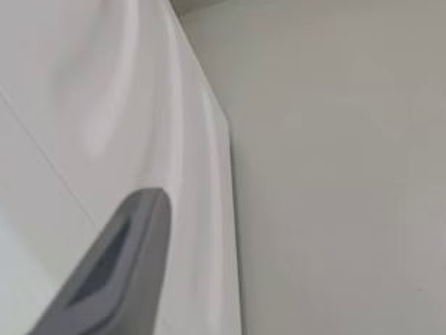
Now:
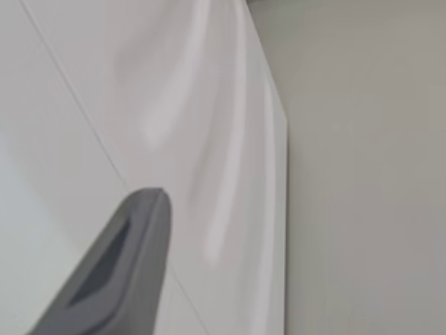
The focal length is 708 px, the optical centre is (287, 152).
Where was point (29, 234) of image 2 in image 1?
out of view
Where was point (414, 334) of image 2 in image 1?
[362, 306]
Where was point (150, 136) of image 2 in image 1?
[92, 148]
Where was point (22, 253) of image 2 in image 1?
out of view
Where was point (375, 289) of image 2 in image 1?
[324, 270]
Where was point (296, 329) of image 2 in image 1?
[254, 316]
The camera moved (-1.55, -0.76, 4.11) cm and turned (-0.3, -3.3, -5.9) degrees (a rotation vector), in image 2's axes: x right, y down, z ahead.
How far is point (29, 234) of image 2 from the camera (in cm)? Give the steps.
Same point in image 1: out of view, so can't triangulate
Depth by eye: about 27.6 cm
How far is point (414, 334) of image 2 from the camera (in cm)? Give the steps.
Same point in image 1: (362, 306)
Lens distortion: small
Without the rotation = (362, 306) rotated by (0.3, 3.3, 5.9) degrees = (387, 312)
Disparity in x = 387 - 414 = -27 px
Pixels from centre = 387 - 287 = 100 px
Depth = (focal length * move right - pixels from centre * move ahead) / disparity = (708 * (-1.55) - 100 * 4.11) / (-27) = (-1097.4 - 411) / (-27) = -1508.4 / (-27) = 55.9 cm
